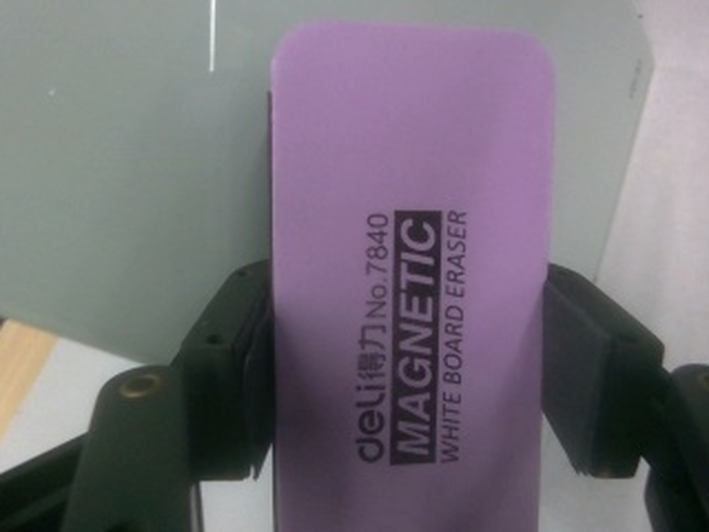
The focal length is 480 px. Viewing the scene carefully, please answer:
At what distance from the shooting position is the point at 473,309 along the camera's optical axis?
0.284ft

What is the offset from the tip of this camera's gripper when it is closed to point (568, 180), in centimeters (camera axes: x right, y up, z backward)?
(7.5, 4.1, -7.6)

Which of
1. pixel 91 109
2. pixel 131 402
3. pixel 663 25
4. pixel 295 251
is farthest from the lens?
pixel 663 25

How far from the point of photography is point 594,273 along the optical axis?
21.0 centimetres

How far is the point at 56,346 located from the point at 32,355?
0.048m

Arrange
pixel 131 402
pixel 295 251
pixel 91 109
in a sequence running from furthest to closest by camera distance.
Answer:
pixel 91 109 > pixel 295 251 > pixel 131 402

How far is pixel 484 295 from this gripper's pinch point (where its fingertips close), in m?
0.030

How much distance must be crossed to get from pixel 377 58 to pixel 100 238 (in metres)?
0.071

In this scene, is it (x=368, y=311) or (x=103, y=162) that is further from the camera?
(x=103, y=162)

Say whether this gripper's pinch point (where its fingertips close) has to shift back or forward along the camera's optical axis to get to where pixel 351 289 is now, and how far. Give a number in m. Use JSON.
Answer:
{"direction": "back", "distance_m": 0.028}

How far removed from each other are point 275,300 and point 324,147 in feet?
0.092

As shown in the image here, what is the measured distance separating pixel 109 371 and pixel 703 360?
0.310 m

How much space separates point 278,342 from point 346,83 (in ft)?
0.153

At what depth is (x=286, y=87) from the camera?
83mm

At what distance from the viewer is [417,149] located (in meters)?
0.084

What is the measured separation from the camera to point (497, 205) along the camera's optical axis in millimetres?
86

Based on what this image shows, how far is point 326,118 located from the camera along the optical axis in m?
0.083

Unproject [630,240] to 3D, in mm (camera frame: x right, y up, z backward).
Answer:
(122, 11, -212)

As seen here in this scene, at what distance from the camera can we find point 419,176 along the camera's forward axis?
0.278ft

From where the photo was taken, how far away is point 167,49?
0.371ft

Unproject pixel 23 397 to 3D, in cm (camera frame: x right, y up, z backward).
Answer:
(-23.5, -9.4, -33.9)

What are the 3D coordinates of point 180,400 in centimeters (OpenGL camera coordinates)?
(-2.3, -1.8, -6.4)

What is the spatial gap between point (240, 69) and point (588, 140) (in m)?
0.153

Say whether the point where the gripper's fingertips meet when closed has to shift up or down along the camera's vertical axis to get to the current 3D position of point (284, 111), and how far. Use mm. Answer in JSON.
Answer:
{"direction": "up", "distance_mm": 34}

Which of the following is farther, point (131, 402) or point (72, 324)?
point (72, 324)

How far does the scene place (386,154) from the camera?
0.084 meters
